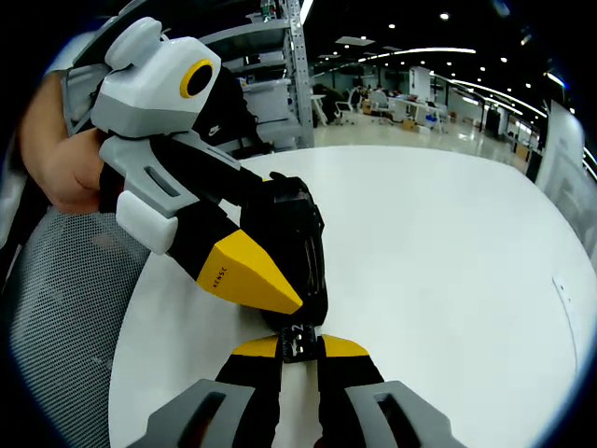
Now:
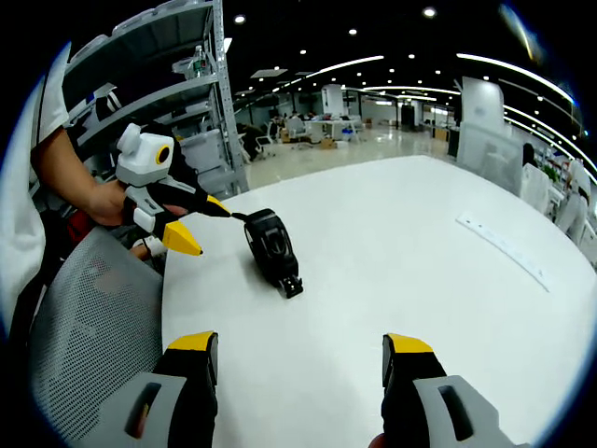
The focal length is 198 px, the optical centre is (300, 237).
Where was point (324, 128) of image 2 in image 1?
[408, 109]
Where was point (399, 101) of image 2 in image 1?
[486, 103]
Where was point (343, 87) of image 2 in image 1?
[432, 73]
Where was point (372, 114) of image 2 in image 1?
[458, 108]
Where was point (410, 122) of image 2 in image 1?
[494, 129]
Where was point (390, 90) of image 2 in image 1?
[479, 89]
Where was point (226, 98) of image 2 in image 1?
[298, 46]
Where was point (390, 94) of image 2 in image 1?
[478, 94]
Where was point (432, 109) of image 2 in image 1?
[517, 123]
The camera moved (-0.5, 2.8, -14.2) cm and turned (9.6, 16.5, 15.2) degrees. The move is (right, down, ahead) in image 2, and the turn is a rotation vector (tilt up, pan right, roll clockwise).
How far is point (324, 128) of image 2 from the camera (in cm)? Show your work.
Match in image 1: (408, 109)
Lens distortion: too large to triangulate
Depth by eye ≈ 420.8 cm
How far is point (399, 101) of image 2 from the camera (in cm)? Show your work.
Match in image 1: (486, 103)
Lens distortion: too large to triangulate
Depth by eye ≈ 465.9 cm
